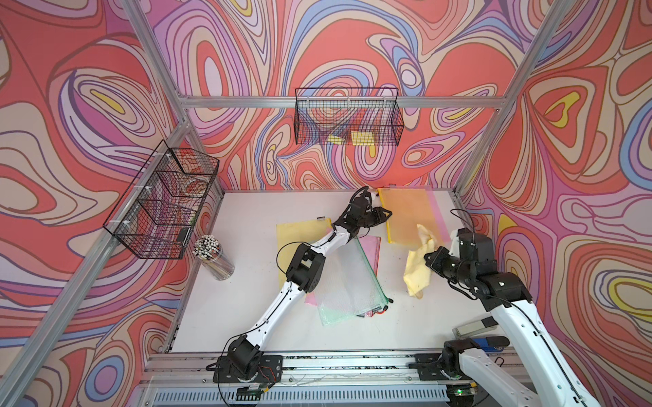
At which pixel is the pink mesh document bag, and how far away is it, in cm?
(446, 233), 107.6 cm
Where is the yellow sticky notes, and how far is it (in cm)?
(359, 139), 84.5 cm
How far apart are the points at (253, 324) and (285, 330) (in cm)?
19.0
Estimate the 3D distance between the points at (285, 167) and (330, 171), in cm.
21.6
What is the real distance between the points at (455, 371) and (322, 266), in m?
0.47
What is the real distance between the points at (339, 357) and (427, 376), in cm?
26.4
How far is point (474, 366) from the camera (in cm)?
59.2
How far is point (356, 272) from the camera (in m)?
0.94
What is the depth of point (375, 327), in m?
0.83
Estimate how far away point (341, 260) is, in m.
0.99
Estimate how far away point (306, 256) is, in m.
0.78
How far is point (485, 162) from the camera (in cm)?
106.4
